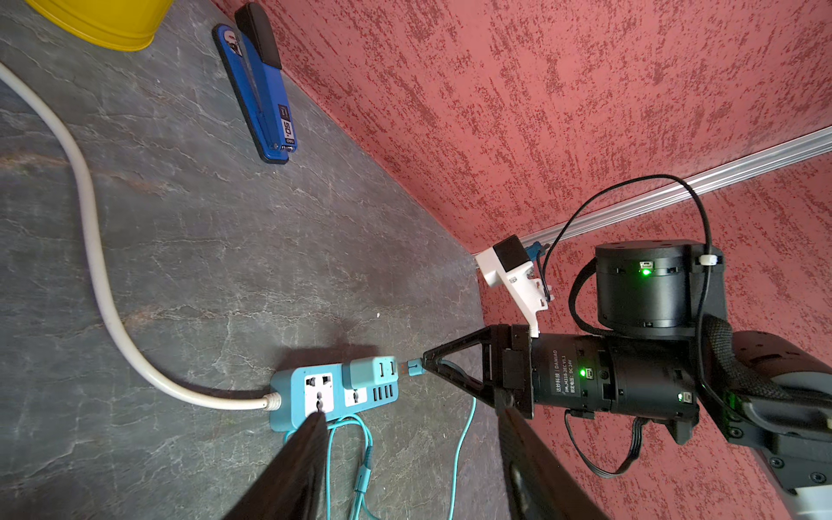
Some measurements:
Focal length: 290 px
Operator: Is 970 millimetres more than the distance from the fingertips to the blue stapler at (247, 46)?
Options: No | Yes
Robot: Yes
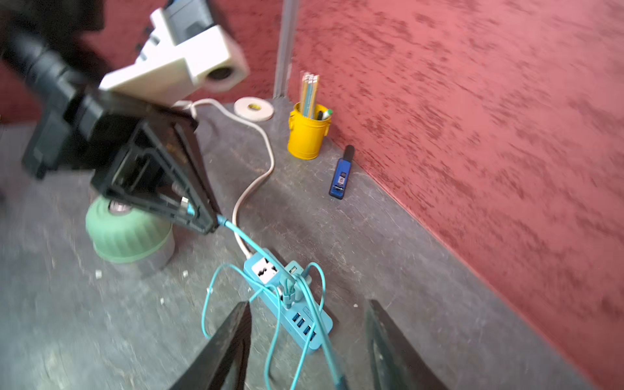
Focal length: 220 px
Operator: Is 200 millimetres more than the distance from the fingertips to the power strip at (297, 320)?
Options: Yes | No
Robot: No
